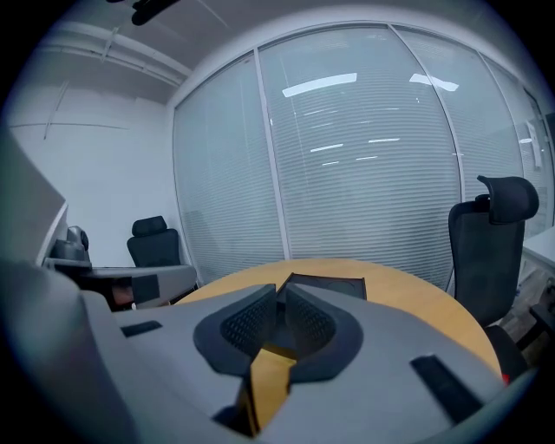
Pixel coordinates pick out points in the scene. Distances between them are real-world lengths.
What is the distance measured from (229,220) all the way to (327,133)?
2.666ft

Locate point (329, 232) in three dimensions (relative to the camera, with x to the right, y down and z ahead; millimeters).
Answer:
(265, 58, 664)

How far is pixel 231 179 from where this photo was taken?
0.826 metres

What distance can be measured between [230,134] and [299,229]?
78.3 cm

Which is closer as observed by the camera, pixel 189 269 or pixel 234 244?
pixel 189 269

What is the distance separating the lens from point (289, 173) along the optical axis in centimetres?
68.3

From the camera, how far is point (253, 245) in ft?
2.792

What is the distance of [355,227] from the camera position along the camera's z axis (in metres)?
0.612

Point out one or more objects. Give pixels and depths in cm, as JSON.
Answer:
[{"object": "box", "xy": [326, 285], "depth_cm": 35.3}]

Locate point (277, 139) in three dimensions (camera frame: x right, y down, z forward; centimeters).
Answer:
(-1.0, -46.8, 66.8)

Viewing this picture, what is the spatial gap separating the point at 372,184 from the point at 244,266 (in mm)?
957

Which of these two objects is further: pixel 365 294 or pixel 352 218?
pixel 352 218

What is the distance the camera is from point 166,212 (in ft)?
3.714

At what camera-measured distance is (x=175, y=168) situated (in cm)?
107.0

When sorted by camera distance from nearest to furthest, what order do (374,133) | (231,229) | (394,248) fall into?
(374,133)
(394,248)
(231,229)

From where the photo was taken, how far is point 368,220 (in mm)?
585

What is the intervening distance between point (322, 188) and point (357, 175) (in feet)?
0.619

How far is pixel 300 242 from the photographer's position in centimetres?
73.0
